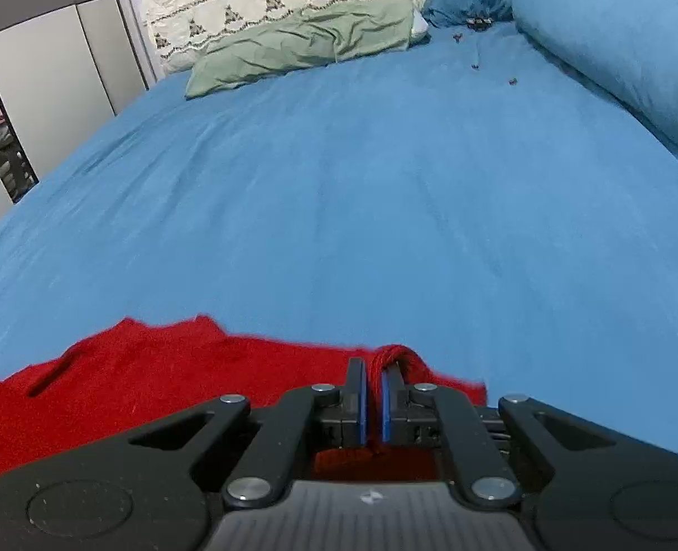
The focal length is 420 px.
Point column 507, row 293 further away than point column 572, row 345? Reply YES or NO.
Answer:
YES
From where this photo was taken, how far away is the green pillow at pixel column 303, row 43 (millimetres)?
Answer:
Approx. 856 millimeters
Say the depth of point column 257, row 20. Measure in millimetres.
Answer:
Approx. 1188 millimeters
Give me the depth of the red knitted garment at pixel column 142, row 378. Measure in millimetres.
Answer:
Approx. 233 millimeters
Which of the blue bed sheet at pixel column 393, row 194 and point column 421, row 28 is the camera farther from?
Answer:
Point column 421, row 28
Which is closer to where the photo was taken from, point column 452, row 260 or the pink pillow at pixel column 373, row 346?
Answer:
No pink pillow in this image
